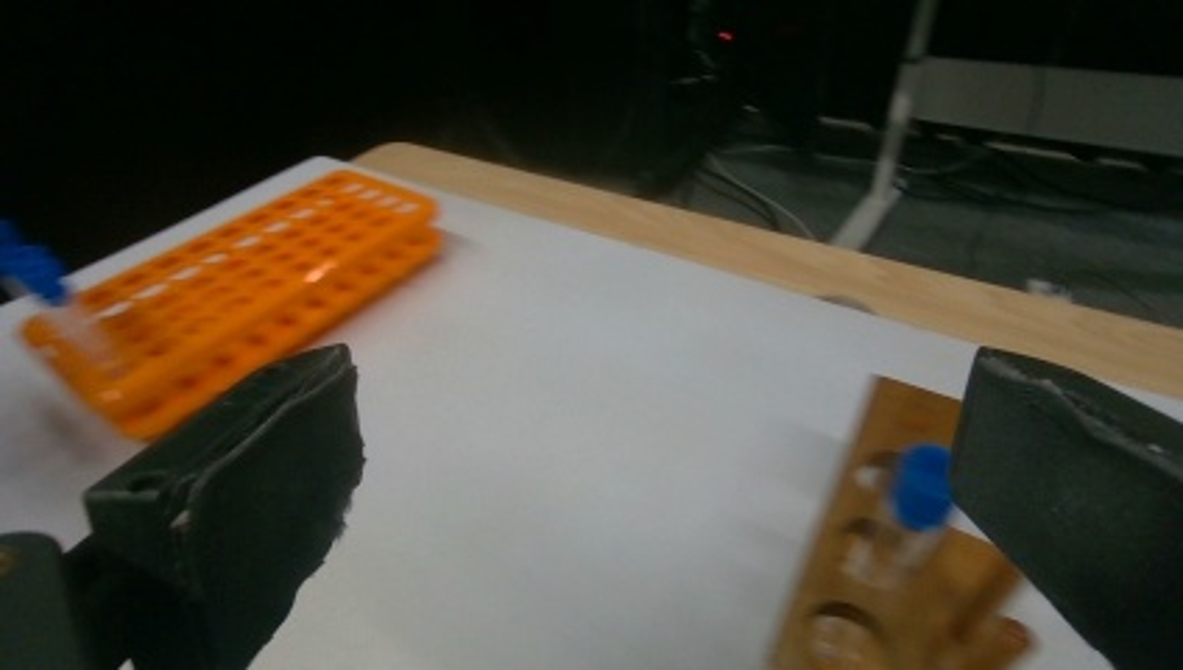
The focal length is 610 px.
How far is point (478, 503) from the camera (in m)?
0.299
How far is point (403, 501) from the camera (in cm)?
30.4
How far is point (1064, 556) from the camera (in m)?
0.070
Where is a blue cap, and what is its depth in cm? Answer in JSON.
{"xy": [922, 495], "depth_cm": 14.4}
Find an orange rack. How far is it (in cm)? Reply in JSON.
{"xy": [235, 297], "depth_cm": 37.2}
